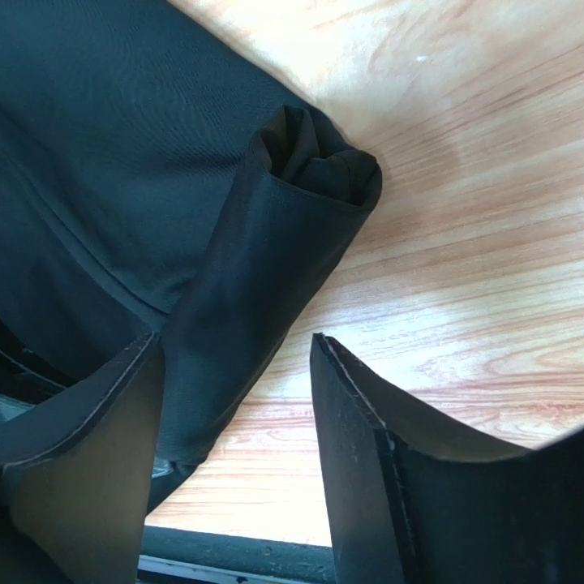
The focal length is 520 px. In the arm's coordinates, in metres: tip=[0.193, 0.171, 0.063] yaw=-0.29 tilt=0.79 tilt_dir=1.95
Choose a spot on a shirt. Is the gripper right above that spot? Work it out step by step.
Shirt: pixel (261, 255)
Spot straight below the gripper: (292, 314)
Error right in the picture ≈ -0.004 m
Error up in the picture ≈ 0.023 m
Picture right, in the arm's axes = (cos(yaw), sin(yaw)) = (cos(-0.29), sin(-0.29)) = (0.958, -0.286)
Picture up, in the arm's axes = (-sin(yaw), cos(yaw)) = (0.286, 0.958)
Move = error right × picture right + error up × picture up = -0.004 × (0.958, -0.286) + 0.023 × (0.286, 0.958) = (0.003, 0.023) m
Goal = tip + move = (0.193, 0.171) + (0.003, 0.023) = (0.196, 0.194) m
Distance to move = √(0.003² + 0.023²) = 0.023 m
Lined up (within 0.02 m)? 0.023 ≥ 0.02, so no
